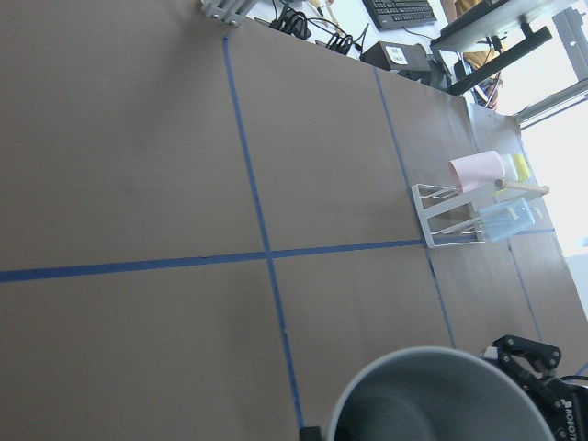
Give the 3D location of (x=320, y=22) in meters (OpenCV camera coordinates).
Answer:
(0.062, -0.486, 1.035)

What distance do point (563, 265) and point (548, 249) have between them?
10.7 centimetres

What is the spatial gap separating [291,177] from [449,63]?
1052 millimetres

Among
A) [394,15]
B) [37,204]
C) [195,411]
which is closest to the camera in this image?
[37,204]

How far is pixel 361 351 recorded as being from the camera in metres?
0.633

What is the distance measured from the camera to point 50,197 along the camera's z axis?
0.420 meters

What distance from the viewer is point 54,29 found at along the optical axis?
1.571 feet

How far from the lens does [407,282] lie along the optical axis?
30.08 inches

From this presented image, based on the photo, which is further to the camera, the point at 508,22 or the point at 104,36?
the point at 508,22

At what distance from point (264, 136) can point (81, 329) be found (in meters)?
0.369

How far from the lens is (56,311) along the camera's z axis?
39.2 cm

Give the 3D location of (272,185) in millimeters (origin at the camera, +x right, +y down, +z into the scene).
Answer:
(-32, -55, 623)

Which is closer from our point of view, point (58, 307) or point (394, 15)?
point (58, 307)

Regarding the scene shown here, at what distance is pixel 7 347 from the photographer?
360 millimetres

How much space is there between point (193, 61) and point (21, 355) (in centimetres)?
42.3

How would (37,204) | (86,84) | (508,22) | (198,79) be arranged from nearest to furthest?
(37,204) < (86,84) < (198,79) < (508,22)

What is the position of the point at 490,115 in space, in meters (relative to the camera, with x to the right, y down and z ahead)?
(0.606, -0.334, 1.324)

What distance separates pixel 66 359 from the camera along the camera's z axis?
0.385 meters

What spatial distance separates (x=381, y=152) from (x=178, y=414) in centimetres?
60.2

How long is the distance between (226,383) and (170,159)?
0.272m

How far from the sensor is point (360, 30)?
1160 mm

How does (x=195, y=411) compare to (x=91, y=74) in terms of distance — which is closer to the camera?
(x=195, y=411)

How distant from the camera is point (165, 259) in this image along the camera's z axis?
479 mm
